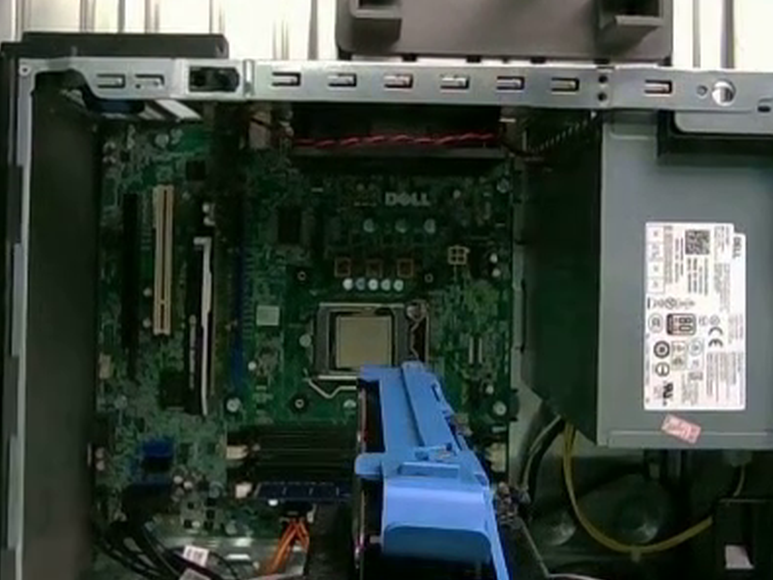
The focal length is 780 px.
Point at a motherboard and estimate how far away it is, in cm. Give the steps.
Position in the image: (265, 271)
Edge pixels: (100, 326), (511, 336)
Span in the image = √((511 - 100)² + (336 - 326)²) = 411 px
Actual span ≈ 24.2 cm
Distance from the camera = focal length · actual span / span in the image = 780 · 24.2 / 411 = 45.9 cm
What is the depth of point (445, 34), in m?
0.467
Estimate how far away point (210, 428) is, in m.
0.452
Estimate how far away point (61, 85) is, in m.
0.318
